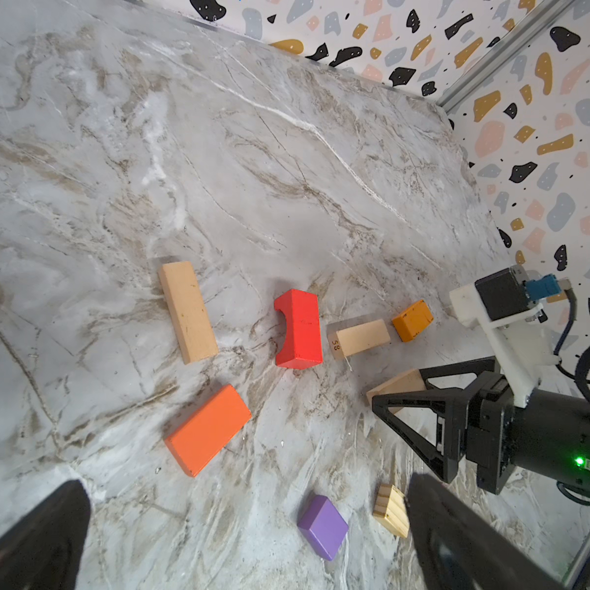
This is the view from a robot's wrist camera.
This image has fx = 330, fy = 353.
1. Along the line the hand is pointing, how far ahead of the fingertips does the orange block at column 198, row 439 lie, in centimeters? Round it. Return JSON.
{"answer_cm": 11}
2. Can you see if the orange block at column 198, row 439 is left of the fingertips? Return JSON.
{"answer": true}
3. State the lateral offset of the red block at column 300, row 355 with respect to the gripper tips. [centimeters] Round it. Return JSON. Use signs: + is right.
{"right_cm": 4}
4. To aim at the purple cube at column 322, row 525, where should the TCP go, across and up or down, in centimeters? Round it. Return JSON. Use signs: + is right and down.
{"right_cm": 6, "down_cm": 17}
